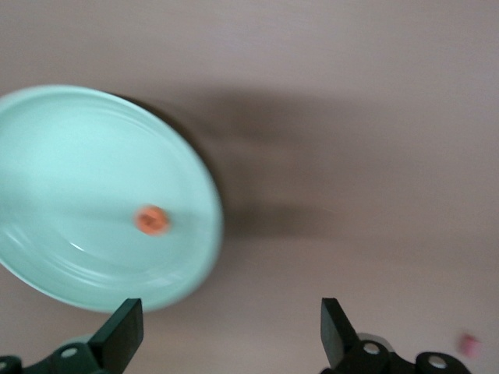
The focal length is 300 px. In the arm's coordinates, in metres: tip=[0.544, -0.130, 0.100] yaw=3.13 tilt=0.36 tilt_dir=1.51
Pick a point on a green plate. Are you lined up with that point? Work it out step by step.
Green plate: at (87, 157)
Going straight down, the gripper lands at: (241, 209)
Gap right in the image ≈ -0.118 m
Gap up in the image ≈ 0.052 m
Image right, in the arm's axes = (cos(yaw), sin(yaw)) = (cos(3.13), sin(3.13)) = (-1.000, 0.012)
Image up, in the arm's axes = (-sin(yaw), cos(yaw)) = (-0.012, -1.000)
Move = gap right × image right + gap up × image up = -0.118 × (-1.000, 0.012) + 0.052 × (-0.012, -1.000) = (0.117, -0.053) m
New position = tip + move = (0.544, -0.130) + (0.117, -0.053) = (0.661, -0.183) m
Length of the move = √(0.117² + (-0.053)²) = 0.128 m
Lined up (within 0.02 m)? 0.128 ≥ 0.02, so no
